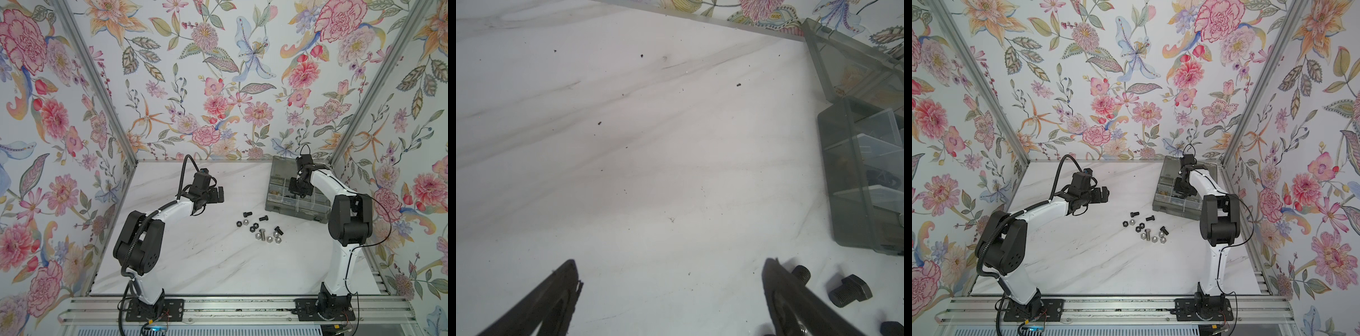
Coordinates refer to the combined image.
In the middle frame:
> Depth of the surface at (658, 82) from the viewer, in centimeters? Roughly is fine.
Estimated at 24 centimeters.
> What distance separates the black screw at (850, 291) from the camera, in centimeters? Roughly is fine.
The black screw at (850, 291) sits about 23 centimeters away.
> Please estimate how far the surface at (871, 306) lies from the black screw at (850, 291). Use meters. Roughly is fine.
Somewhere around 0.06 meters.
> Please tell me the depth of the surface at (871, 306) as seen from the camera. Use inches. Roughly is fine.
It's roughly 10 inches from the lens.
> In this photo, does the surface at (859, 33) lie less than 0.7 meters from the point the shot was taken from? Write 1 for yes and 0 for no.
1
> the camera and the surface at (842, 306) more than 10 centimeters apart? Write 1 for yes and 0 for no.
1
